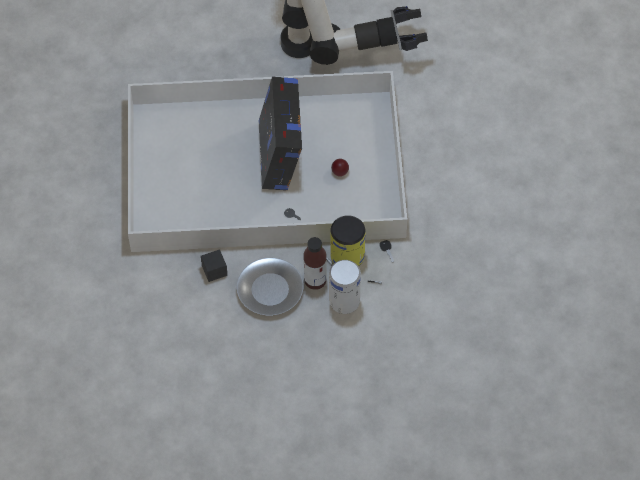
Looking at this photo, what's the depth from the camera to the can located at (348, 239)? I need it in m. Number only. 3.73
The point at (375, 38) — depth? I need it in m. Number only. 4.00
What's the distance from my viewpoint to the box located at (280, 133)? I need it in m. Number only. 3.80
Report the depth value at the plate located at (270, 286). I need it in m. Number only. 3.79
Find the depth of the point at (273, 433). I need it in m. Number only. 3.61
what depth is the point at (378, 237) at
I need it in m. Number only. 3.85
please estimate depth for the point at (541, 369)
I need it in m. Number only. 3.69
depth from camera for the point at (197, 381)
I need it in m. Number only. 3.68
